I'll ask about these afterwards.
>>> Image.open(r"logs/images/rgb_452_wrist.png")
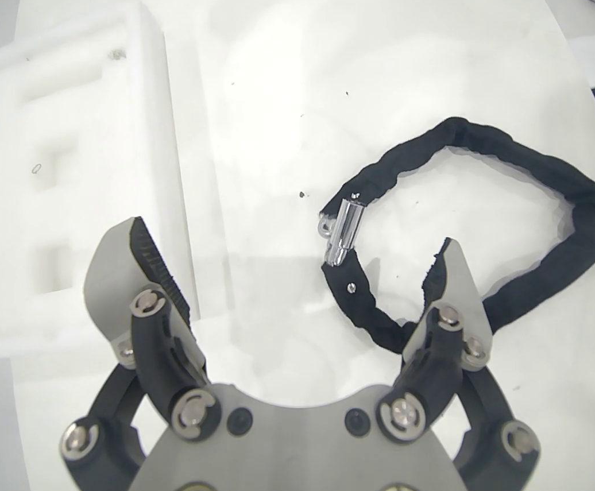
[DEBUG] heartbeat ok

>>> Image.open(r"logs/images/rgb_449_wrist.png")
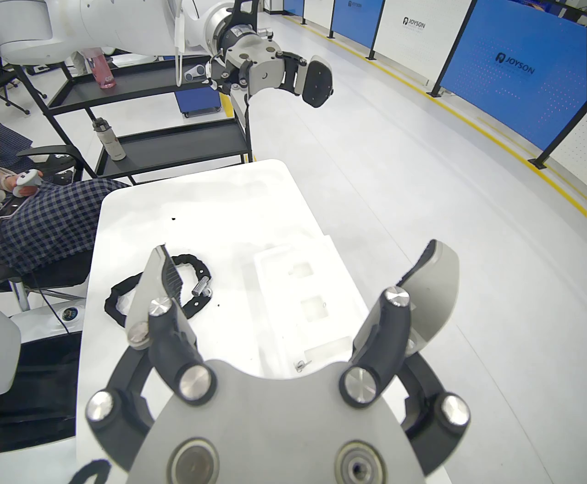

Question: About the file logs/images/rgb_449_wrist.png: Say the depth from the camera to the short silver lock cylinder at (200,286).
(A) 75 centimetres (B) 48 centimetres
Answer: B

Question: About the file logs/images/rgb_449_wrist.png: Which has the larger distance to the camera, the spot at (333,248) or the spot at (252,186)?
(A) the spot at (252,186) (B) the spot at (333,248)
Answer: A

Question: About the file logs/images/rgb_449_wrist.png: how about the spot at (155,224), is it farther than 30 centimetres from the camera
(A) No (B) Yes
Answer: B

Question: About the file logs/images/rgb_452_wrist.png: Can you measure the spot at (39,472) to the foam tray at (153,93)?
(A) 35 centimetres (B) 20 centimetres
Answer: A

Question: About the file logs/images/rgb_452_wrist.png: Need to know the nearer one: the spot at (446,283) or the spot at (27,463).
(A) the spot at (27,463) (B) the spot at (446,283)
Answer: B

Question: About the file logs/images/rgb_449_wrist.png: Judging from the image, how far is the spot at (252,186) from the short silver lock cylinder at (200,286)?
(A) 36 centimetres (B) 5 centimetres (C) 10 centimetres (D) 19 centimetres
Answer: A

